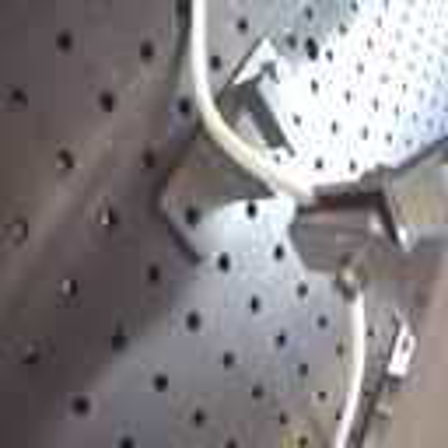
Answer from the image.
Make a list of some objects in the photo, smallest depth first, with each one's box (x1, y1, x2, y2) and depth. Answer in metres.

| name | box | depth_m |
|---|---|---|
| white cable | [189, 0, 315, 206] | 0.127 |
| metal bracket | [158, 38, 290, 259] | 0.150 |
| metal bracket | [364, 322, 416, 448] | 0.259 |

